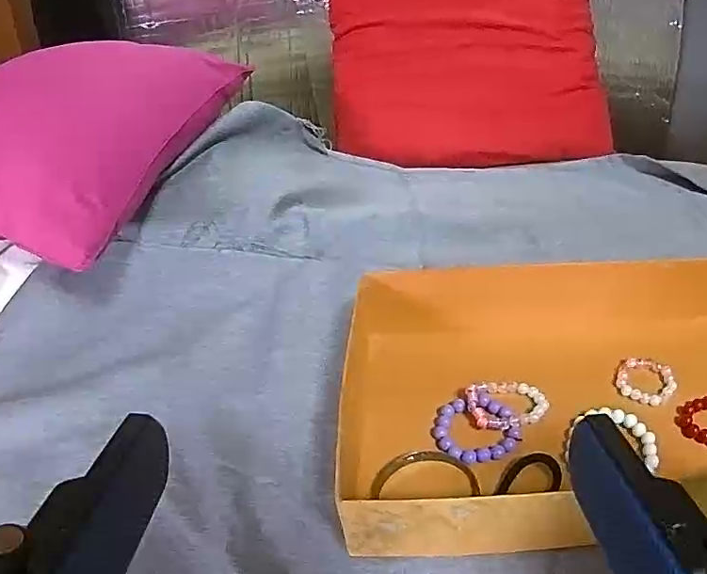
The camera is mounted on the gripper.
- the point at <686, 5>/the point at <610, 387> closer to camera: The point at <610, 387>.
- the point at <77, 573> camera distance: 7 cm.
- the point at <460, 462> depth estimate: 34 cm.
